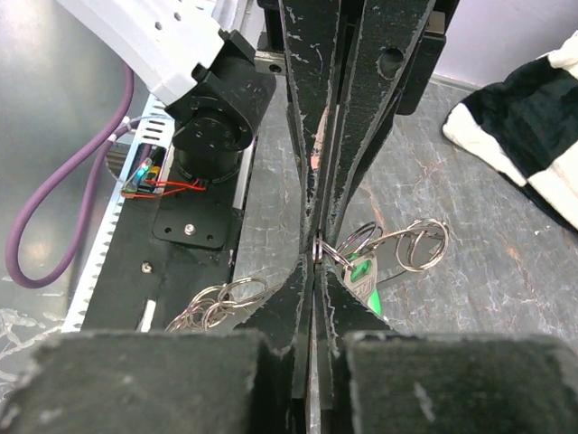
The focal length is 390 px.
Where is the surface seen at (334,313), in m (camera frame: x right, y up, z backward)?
(0.010, -0.022, -0.088)

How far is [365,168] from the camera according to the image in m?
0.171

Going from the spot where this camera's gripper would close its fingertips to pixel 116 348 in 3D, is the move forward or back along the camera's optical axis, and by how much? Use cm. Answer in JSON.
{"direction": "back", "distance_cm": 11.5}

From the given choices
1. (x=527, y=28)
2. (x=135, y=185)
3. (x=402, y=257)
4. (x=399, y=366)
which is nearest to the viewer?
(x=399, y=366)

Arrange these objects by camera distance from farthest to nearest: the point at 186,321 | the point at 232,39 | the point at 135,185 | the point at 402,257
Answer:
1. the point at 402,257
2. the point at 135,185
3. the point at 186,321
4. the point at 232,39

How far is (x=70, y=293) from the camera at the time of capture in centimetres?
35.4

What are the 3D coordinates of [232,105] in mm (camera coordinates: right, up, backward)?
(-43, 86, -305)

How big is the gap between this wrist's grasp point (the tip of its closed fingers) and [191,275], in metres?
0.255

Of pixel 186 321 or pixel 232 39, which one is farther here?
pixel 186 321

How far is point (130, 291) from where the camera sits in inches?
14.21

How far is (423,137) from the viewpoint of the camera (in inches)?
20.60

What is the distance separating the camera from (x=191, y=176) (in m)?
0.408

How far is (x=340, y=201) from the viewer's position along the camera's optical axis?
14.4 centimetres

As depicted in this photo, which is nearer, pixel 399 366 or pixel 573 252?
pixel 399 366

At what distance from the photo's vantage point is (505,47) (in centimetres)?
60.0

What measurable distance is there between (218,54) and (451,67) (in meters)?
0.490

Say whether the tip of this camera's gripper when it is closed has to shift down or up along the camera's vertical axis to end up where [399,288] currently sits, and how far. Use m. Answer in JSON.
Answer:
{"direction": "down", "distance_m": 0.061}

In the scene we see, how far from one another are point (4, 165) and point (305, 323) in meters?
0.419

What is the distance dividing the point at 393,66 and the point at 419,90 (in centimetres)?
5.1

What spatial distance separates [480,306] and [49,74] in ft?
1.790

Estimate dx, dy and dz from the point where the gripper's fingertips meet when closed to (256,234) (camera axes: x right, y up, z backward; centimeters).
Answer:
(-4.3, -0.1, -26.5)

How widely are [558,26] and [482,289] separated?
0.434 meters

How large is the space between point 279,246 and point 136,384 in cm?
38.1

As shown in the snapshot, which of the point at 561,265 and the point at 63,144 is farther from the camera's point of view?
the point at 561,265

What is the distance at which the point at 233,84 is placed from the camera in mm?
310

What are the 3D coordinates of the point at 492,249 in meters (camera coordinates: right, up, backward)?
(0.251, -0.040, -0.462)

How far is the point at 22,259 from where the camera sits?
359 millimetres
